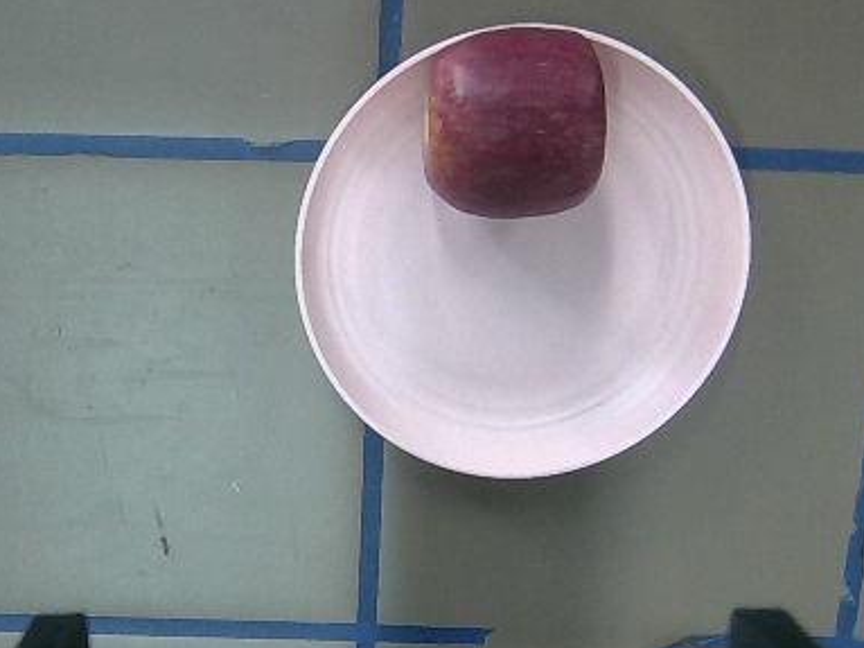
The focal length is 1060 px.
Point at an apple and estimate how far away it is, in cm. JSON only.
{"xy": [515, 136], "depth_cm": 39.2}
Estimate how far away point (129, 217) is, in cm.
48.5
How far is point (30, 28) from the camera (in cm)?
46.5
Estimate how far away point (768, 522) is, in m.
0.513
